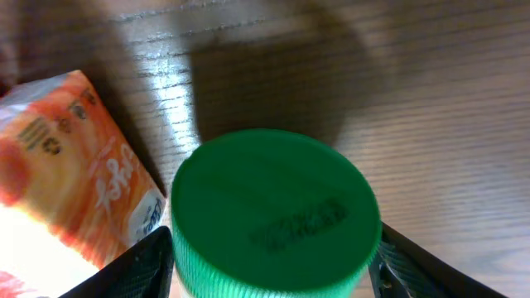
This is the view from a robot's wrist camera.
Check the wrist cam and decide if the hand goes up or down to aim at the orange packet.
up
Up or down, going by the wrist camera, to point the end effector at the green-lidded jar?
up
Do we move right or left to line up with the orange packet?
left
